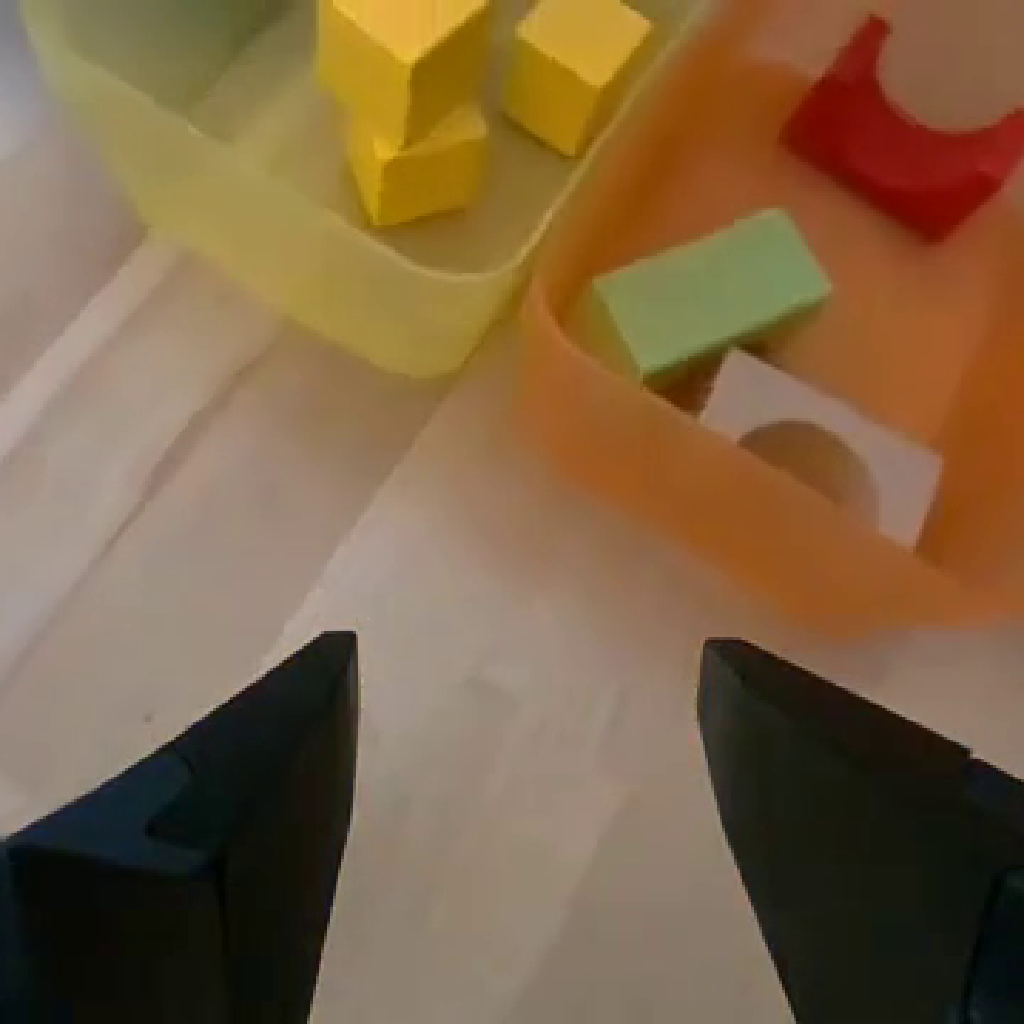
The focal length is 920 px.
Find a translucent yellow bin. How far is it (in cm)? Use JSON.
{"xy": [331, 268], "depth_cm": 21.5}
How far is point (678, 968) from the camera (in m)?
0.216
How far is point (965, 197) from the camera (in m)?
0.274
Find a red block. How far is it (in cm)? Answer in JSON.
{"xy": [923, 172], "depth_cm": 27.7}
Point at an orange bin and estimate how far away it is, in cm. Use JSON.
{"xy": [988, 337], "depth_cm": 27.6}
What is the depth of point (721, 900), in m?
0.221
